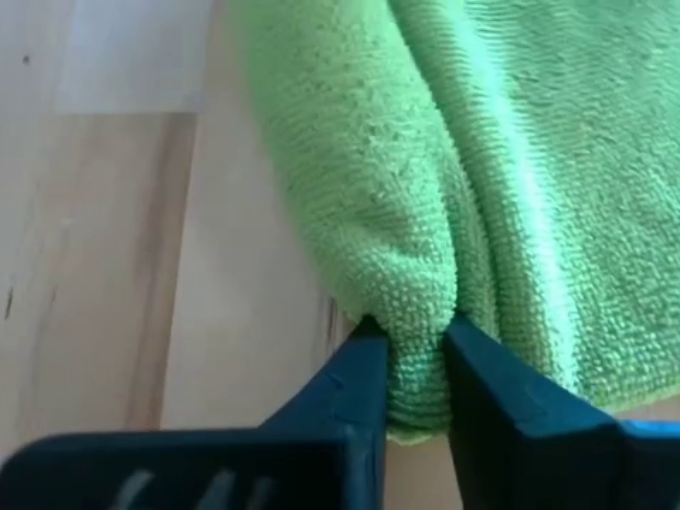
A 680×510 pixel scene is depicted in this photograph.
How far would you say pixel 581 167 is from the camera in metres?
0.113

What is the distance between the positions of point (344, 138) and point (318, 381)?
0.059m

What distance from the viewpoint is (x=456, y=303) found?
0.335 feet

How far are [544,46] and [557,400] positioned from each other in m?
0.099

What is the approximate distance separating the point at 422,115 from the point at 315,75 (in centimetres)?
2.8

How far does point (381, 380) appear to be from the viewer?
0.074m

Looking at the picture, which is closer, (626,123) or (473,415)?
(473,415)

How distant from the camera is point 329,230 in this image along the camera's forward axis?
106mm

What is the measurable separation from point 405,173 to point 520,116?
0.127 ft

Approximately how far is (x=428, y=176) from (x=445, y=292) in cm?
2.7

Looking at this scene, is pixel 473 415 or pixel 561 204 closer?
pixel 473 415

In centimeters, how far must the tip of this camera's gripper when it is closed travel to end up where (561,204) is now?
4.9

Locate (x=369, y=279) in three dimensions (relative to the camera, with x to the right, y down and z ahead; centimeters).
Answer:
(0.6, 0.5, 9.7)

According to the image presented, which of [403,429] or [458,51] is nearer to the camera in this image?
[403,429]

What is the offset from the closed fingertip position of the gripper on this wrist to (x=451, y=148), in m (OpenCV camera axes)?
(0.010, -0.045, 0.002)

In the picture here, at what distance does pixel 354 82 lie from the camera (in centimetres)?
10.9

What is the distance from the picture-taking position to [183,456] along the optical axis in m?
0.035

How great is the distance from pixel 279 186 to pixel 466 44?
6.1 centimetres

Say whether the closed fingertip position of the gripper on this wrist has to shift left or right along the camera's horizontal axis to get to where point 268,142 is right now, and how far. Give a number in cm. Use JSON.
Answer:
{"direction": "left", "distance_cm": 3.6}

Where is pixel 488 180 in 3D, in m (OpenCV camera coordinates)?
(0.036, -0.018, 0.108)

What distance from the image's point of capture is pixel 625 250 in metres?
0.107

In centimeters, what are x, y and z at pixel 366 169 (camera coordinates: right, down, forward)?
(0.6, -1.9, 10.4)

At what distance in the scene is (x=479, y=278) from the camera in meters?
0.104

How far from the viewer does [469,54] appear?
0.384ft
